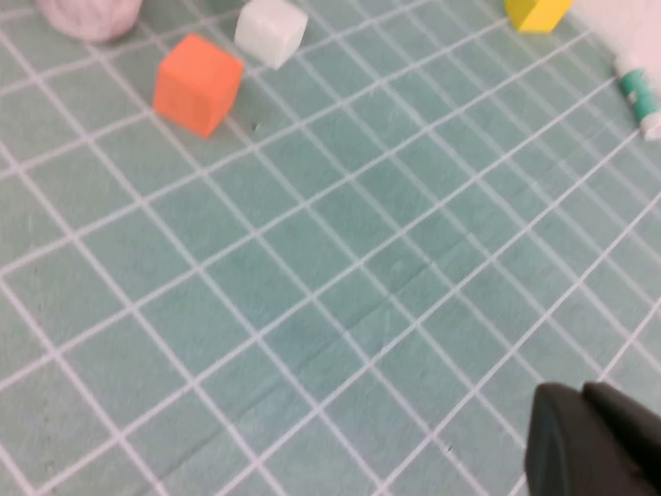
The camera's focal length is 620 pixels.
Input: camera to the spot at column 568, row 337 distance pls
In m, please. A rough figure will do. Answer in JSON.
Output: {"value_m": 0.37}
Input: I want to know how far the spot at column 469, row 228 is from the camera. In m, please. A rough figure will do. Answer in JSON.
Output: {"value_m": 0.39}
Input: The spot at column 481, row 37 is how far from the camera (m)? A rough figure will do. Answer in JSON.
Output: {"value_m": 0.50}
